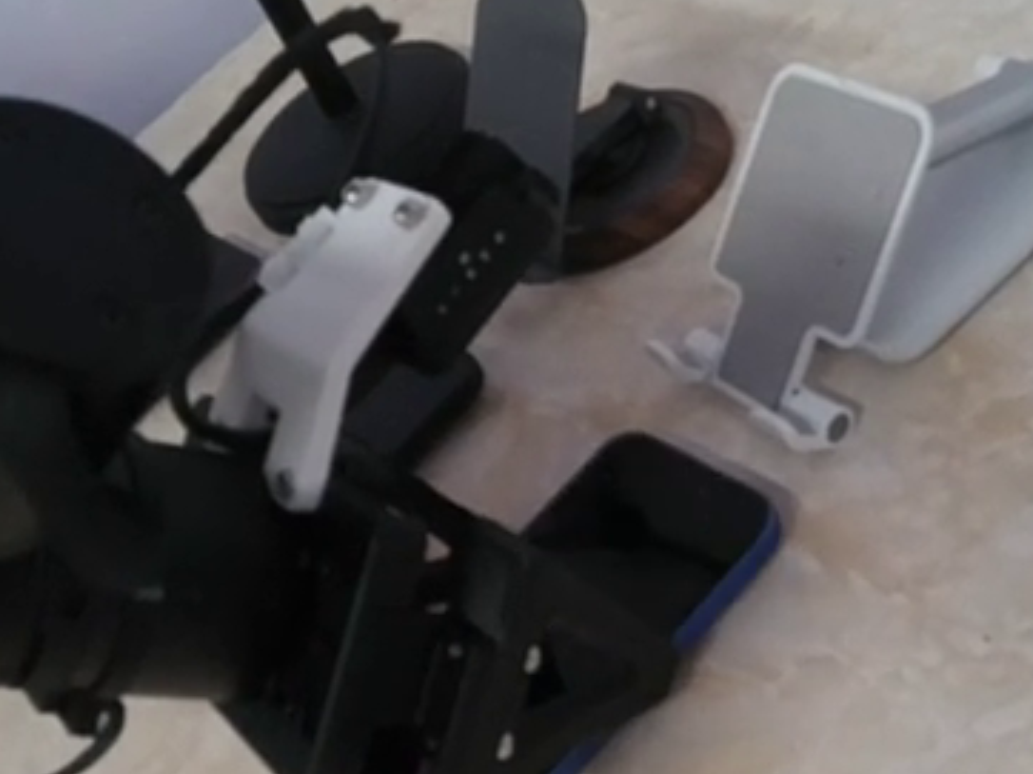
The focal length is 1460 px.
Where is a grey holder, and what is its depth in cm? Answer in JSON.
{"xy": [883, 209], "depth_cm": 37.7}
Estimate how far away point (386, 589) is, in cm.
29.3
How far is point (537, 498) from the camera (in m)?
0.440
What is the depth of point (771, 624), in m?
0.375
